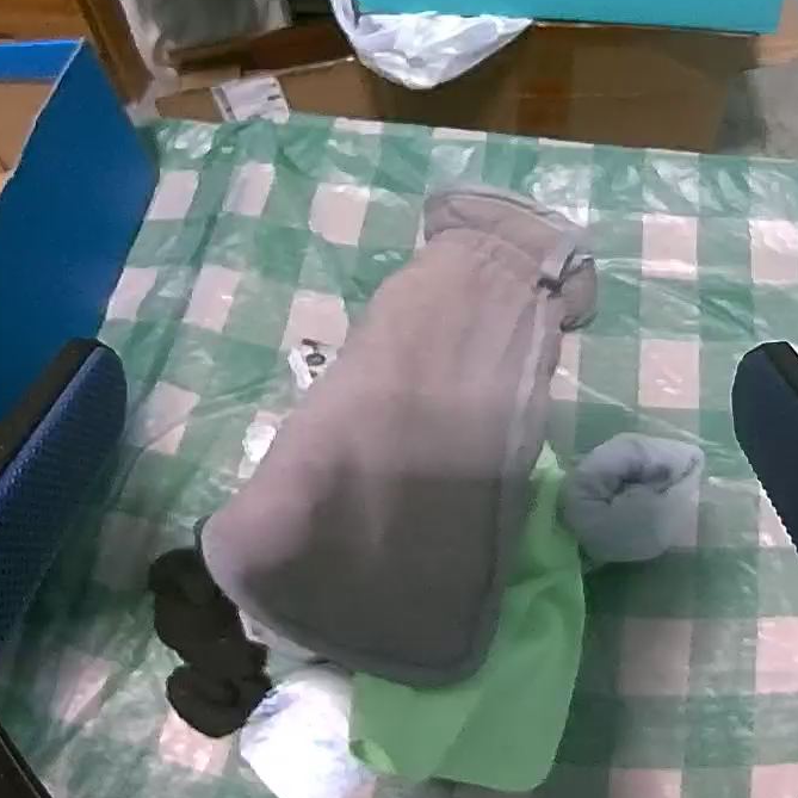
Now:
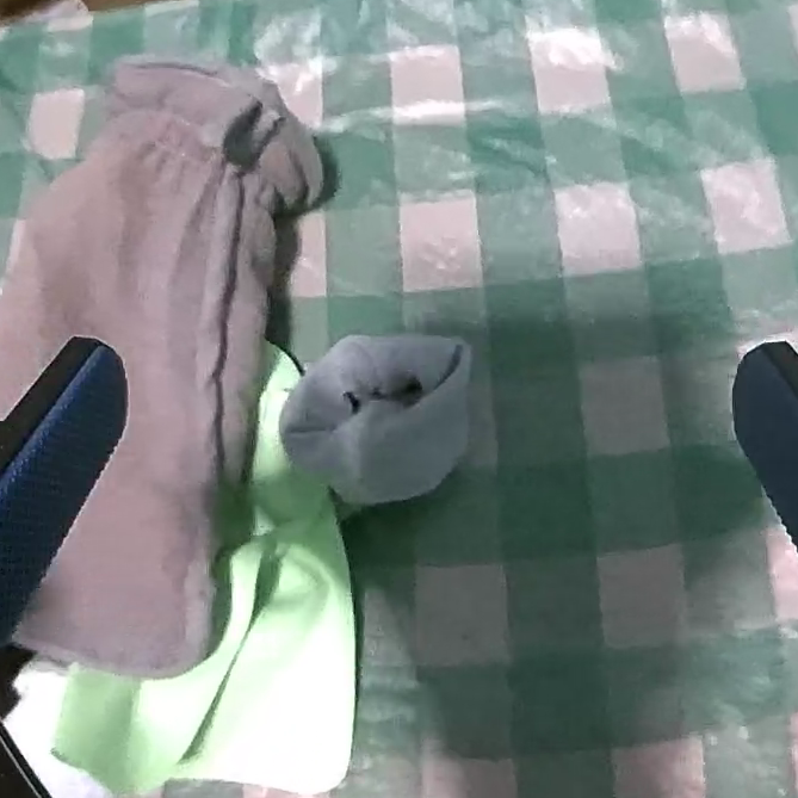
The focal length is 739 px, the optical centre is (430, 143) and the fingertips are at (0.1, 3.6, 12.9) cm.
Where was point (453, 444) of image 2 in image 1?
[677, 524]
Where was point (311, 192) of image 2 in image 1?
[582, 318]
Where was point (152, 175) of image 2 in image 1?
[486, 287]
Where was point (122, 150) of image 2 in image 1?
[467, 262]
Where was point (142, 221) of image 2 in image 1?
[475, 322]
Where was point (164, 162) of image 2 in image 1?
[494, 278]
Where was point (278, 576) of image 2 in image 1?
[531, 615]
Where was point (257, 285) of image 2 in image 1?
[549, 385]
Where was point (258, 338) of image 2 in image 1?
[542, 425]
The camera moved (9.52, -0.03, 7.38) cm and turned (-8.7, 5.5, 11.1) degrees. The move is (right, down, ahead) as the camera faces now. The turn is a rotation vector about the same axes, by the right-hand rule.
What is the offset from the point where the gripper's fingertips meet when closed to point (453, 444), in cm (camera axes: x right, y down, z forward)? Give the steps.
Match in image 1: (677, 524)
Lens distortion: too large to triangulate
Estimated depth ~ 22.6 cm
Right of the camera ~ 0.8 cm
Down from the camera ~ 9.8 cm
Offset = (right, down, depth) - fingertips = (0.8, 9.8, 22.6) - (0.1, 3.6, 12.9) = (0.7, 6.2, 9.7) cm
Between the fingers? no
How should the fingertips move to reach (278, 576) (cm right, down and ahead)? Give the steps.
Match in image 1: (531, 615)
Lens distortion: too large to triangulate
Estimated depth ~ 20.5 cm
Right of the camera ~ -4.9 cm
Down from the camera ~ 14.0 cm
Offset = (right, down, depth) - fingertips = (-4.9, 14.0, 20.5) - (0.1, 3.6, 12.9) = (-5.0, 10.4, 7.6) cm
Between the fingers? no
